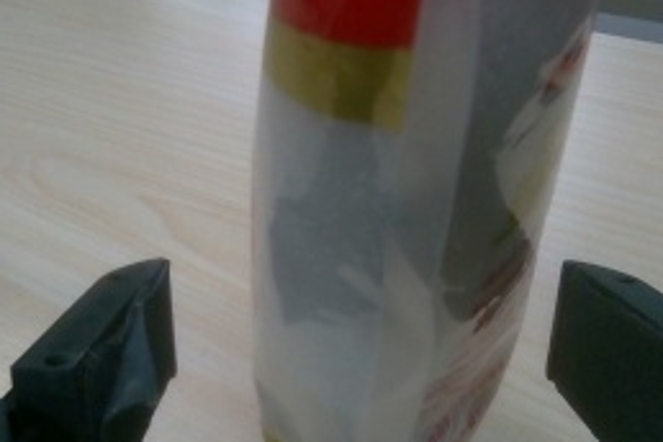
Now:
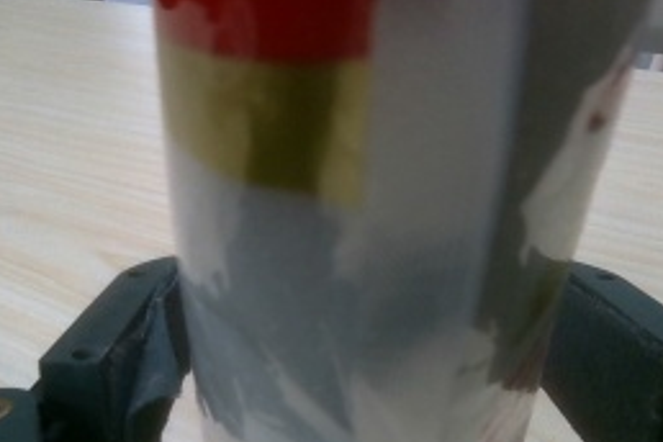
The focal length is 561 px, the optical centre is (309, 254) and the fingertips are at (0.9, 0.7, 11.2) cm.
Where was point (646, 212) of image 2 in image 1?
[654, 184]
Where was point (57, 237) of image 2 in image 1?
[102, 180]
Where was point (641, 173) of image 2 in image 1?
[655, 148]
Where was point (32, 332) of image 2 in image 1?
[81, 264]
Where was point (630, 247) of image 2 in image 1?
[635, 217]
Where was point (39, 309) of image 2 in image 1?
[87, 244]
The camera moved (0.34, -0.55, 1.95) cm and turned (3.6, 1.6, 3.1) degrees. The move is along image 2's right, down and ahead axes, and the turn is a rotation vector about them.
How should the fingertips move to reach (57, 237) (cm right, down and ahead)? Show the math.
In image 1: (102, 180)
Lens distortion: small
Without the rotation = (102, 180) rotated by (-3.6, -1.6, -3.1) degrees = (82, 227)
Disparity in x = 82 - 57 = 25 px
Pixels from centre = 82 - 309 = -227 px
Depth = (focal length · move right - pixels from centre · move ahead) / disparity = (561 · 0.34 - (-227) · 1.95) / 25 = (190.74 - (-442.65)) / 25 = 633.39 / 25 = 25.3 cm
Right of the camera = (x - centre x) · depth / focal length = (57 - 309) · 25.3 / 561 = -11.4 cm
Down from the camera = (y - centre y) · depth / focal length = (237 - 254) · 25.3 / 561 = -0.8 cm
Offset = (right, down, depth) - fingertips = (-11.4, -0.8, 25.3) - (0.9, 0.7, 11.2) = (-12.3, -1.5, 14.1) cm
Between the fingers? no
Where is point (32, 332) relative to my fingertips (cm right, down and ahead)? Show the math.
In image 1: (81, 264)
Lens distortion: small
Without the rotation = (81, 264) rotated by (-3.6, -1.6, -3.1) degrees = (63, 313)
Disparity in x = 63 - 32 = 31 px
Pixels from centre = 63 - 309 = -246 px
Depth = (focal length · move right - pixels from centre · move ahead) / disparity = (561 · 0.34 - (-246) · 1.95) / 31 = (190.74 - (-479.7)) / 31 = 670.44 / 31 = 21.6 cm
Right of the camera = (x - centre x) · depth / focal length = (32 - 309) · 21.6 / 561 = -10.7 cm
Down from the camera = (y - centre y) · depth / focal length = (332 - 254) · 21.6 / 561 = 3.0 cm
Offset = (right, down, depth) - fingertips = (-10.7, 3.0, 21.6) - (0.9, 0.7, 11.2) = (-11.6, 2.3, 10.4) cm
Between the fingers? no
